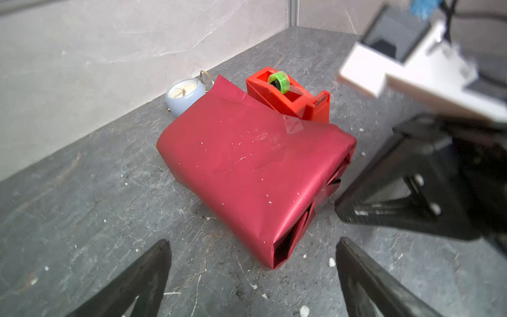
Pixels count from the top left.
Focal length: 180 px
- gripper tip distance to the red tape dispenser: 26 centimetres.
- wrist frame vert delta from the gripper's centerline to the small pale-blue clock: 2 centimetres up.
- left or right from the gripper to the small pale-blue clock: Left.
- TCP to the small pale-blue clock along tool axis: 32 centimetres.
